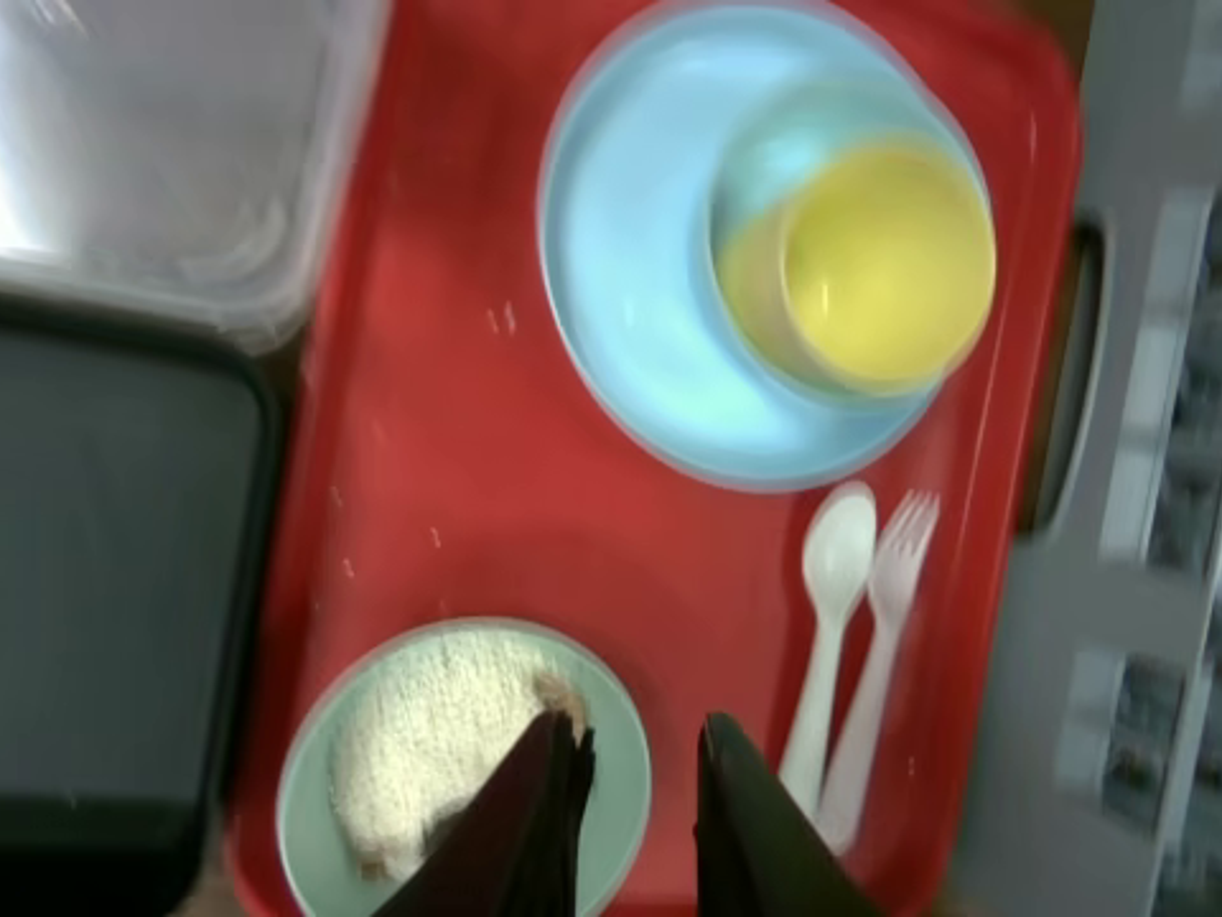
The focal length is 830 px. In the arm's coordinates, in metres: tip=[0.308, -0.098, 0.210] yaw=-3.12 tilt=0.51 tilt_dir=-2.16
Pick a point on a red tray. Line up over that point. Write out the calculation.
Red tray: at (479, 505)
Where the gripper would land: (458, 524)
Error right in the image ≈ 0.008 m
Error up in the image ≈ 0.006 m
Image right, in the arm's axes = (cos(yaw), sin(yaw)) = (cos(-3.12), sin(-3.12)) = (-1.000, -0.022)
Image up, in the arm's axes = (-sin(yaw), cos(yaw)) = (0.022, -1.000)
Move = error right · image right + error up · image up = 0.008 · (-1.000, -0.022) + 0.006 · (0.022, -1.000) = (-0.008, -0.006) m
New position = tip + move = (0.308, -0.098) + (-0.008, -0.006) = (0.300, -0.104) m
Distance to move = √((-0.008)² + (-0.006)²) = 0.010 m
Lined up before moving (within 0.02 m)? 0.010 < 0.02, so yes
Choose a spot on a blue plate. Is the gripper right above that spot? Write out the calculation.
Blue plate: at (696, 67)
Where the gripper would land: (458, 524)
Error right in the image ≈ 0.089 m
Error up in the image ≈ 0.175 m
Image right, in the arm's axes = (cos(yaw), sin(yaw)) = (cos(-3.12), sin(-3.12)) = (-1.000, -0.022)
Image up, in the arm's axes = (-sin(yaw), cos(yaw)) = (0.022, -1.000)
Move = error right · image right + error up · image up = 0.089 · (-1.000, -0.022) + 0.175 · (0.022, -1.000) = (-0.085, -0.177) m
New position = tip + move = (0.308, -0.098) + (-0.085, -0.177) = (0.223, -0.275) m
Distance to move = √((-0.085)² + (-0.177)²) = 0.196 m
Lined up (within 0.02 m)? 0.196 ≥ 0.02, so no
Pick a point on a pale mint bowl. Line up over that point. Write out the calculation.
Pale mint bowl: at (609, 813)
Where the gripper would land: (458, 524)
Error right in the image ≈ 0.053 m
Error up in the image ≈ -0.105 m
Image right, in the arm's axes = (cos(yaw), sin(yaw)) = (cos(-3.12), sin(-3.12)) = (-1.000, -0.022)
Image up, in the arm's axes = (-sin(yaw), cos(yaw)) = (0.022, -1.000)
Move = error right · image right + error up · image up = 0.053 · (-1.000, -0.022) + (-0.105) · (0.022, -1.000) = (-0.055, 0.104) m
New position = tip + move = (0.308, -0.098) + (-0.055, 0.104) = (0.253, 0.006) m
Distance to move = √((-0.055)² + 0.104²) = 0.118 m
Lined up before moving (within 0.02 m)? 0.118 ≥ 0.02, so no
